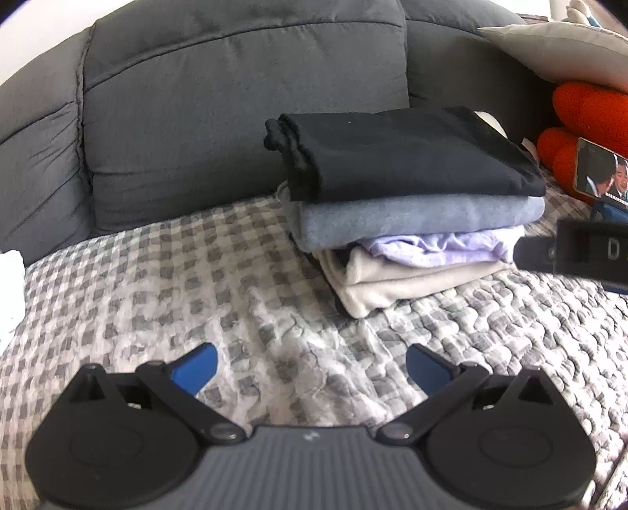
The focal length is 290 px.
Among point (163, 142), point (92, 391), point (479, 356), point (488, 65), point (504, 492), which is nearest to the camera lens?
point (504, 492)

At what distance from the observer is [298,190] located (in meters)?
0.187

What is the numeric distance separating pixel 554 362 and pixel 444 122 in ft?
0.867

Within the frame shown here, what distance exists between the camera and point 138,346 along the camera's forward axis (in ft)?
0.766

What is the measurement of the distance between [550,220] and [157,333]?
1.629 ft

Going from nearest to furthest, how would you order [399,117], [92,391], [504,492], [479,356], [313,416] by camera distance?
[504,492], [92,391], [313,416], [479,356], [399,117]

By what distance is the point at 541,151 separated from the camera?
411 millimetres

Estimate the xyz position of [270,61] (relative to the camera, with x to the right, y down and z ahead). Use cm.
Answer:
(-5.7, -30.5, 33.1)

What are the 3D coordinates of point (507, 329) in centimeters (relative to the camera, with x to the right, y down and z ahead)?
(16.6, 4.5, 20.5)

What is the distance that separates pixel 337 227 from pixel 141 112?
366mm

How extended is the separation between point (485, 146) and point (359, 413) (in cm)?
26.9

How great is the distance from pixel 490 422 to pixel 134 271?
36.6 cm

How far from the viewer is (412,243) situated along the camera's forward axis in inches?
8.77

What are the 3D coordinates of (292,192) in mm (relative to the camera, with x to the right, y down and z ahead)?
(-12, -56, 191)

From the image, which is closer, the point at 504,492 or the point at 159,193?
the point at 504,492

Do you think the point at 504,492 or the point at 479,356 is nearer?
the point at 504,492

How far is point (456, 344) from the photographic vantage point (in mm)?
203

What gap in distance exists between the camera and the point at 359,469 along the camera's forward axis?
0.047 metres

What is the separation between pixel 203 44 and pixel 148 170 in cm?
21.7

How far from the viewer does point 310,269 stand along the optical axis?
0.952 feet

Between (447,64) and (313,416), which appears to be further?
(447,64)

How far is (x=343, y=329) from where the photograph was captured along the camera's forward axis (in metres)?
0.232

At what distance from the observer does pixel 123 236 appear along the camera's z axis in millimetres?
373
